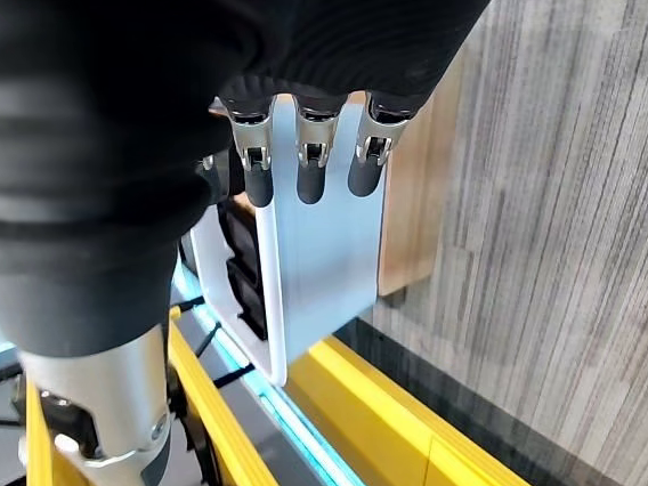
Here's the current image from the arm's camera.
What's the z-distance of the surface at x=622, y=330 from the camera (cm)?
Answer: 58.2 centimetres, roughly.
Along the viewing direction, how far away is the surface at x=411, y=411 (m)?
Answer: I'd estimate 0.711 metres.
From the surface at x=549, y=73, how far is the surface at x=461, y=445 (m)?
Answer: approx 0.605 metres
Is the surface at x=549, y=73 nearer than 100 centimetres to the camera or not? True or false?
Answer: True
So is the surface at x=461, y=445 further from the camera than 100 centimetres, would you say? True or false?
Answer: False
